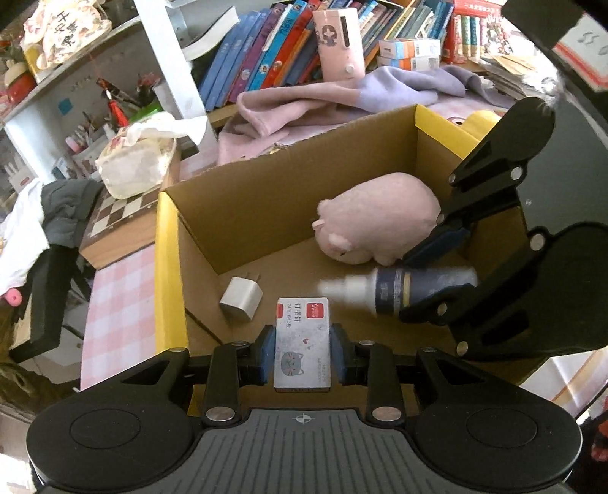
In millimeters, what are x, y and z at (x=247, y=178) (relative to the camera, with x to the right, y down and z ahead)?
(-46, -68, 217)

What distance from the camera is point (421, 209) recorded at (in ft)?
0.682

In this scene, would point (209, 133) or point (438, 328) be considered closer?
point (438, 328)

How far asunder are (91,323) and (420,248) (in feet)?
1.231

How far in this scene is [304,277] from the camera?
26.3 cm

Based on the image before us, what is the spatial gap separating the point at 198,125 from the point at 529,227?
0.373 m

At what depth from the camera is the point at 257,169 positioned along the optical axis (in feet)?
0.703

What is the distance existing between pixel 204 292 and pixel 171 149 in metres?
0.235

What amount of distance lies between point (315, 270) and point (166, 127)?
25.3cm

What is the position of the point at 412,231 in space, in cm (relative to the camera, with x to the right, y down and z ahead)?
(8.3, -2.5, 20.8)

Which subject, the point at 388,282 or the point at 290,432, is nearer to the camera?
the point at 290,432

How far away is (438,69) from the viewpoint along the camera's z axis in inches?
17.45

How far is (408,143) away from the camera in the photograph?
234 millimetres

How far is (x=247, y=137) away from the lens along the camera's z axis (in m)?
0.392

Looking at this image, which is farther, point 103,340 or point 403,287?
point 103,340

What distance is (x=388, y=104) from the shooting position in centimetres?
40.4

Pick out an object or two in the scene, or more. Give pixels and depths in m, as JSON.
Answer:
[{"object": "chessboard box", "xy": [119, 227], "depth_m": 0.308}, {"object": "pink plush pig", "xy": [376, 224], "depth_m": 0.213}, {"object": "cardboard box", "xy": [167, 266], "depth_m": 0.155}, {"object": "tissue pack", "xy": [141, 163], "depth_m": 0.304}, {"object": "white charger plug", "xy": [241, 298], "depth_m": 0.233}, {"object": "small white staple box", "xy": [303, 342], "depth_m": 0.144}]

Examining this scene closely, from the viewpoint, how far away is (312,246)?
283mm
